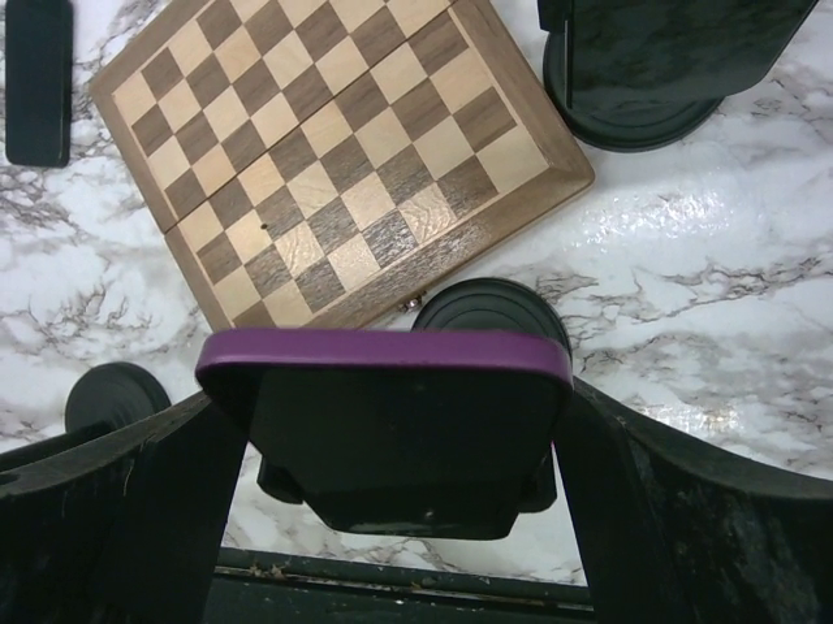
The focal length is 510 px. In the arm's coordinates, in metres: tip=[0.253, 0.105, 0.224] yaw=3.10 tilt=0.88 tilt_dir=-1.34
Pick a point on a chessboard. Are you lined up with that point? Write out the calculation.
Chessboard: at (328, 152)
Where the gripper would land if it went straight down: (399, 382)
Gap right in the image ~ -0.116 m
Gap up in the image ~ 0.124 m
Image right, in the arm's axes = (cos(yaw), sin(yaw)) = (cos(3.10), sin(3.10)) = (-0.999, 0.042)
Image up, in the arm's axes = (-sin(yaw), cos(yaw)) = (-0.042, -0.999)
Move = gap right * image right + gap up * image up = -0.116 * (-0.999, 0.042) + 0.124 * (-0.042, -0.999) = (0.111, -0.129) m
New position = tip + move = (0.253, 0.105) + (0.111, -0.129) = (0.364, -0.024) m
Length of the move = sqrt(0.111**2 + (-0.129)**2) = 0.170 m
Lined up (within 0.02 m)? 0.170 >= 0.02, so no
